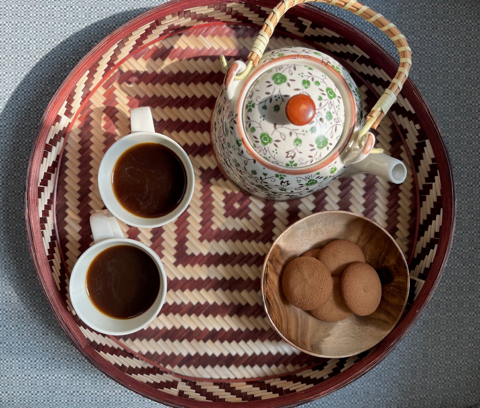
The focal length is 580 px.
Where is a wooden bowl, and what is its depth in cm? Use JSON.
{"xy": [353, 324], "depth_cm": 52.9}
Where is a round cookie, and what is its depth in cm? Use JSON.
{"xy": [306, 282], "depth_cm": 50.2}
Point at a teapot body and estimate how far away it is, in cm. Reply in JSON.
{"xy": [282, 141], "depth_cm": 43.4}
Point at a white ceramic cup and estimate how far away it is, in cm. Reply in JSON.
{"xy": [78, 279], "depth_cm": 51.3}
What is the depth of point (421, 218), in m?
0.547
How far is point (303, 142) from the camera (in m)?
0.435
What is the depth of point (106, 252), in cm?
52.2
